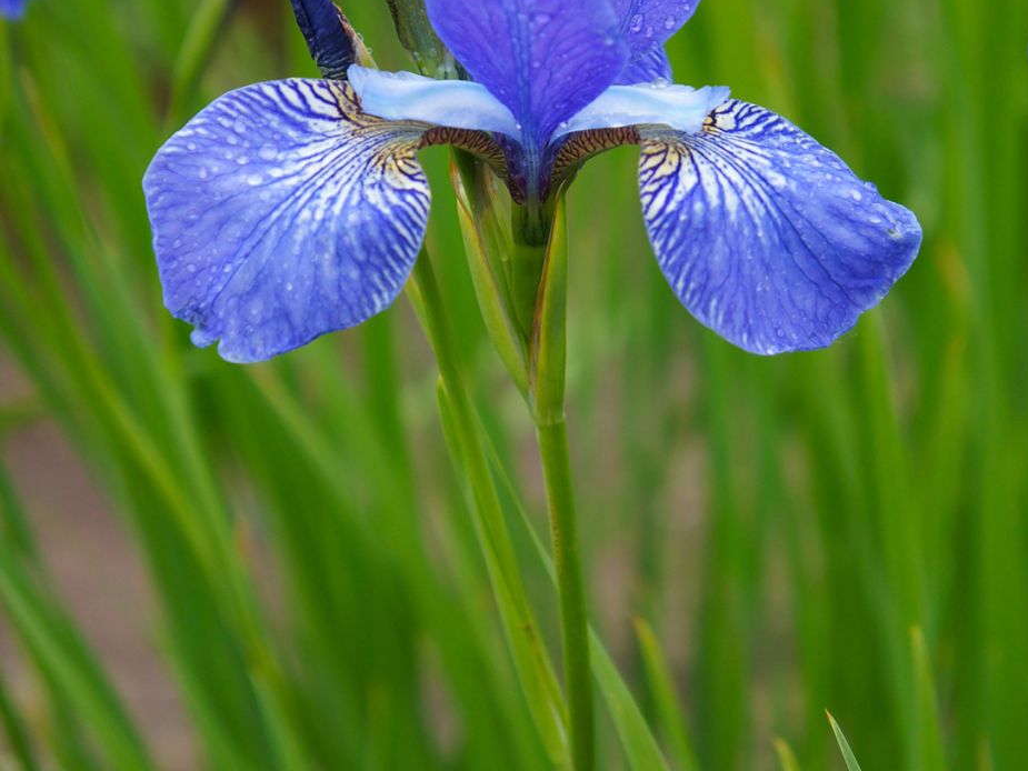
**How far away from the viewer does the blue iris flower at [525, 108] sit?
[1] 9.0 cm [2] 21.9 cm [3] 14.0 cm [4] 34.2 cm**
2

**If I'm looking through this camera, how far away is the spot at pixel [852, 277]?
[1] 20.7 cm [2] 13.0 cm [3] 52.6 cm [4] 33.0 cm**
1

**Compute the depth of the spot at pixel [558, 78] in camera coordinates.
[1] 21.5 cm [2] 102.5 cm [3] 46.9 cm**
1

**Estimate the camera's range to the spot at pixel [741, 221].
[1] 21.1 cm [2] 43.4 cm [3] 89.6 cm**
1

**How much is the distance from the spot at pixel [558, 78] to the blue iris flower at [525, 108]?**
0.6 cm

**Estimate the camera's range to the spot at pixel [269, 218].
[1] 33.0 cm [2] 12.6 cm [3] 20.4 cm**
3

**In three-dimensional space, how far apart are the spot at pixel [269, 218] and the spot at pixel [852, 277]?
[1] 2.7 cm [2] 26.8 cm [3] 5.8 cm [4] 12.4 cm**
3

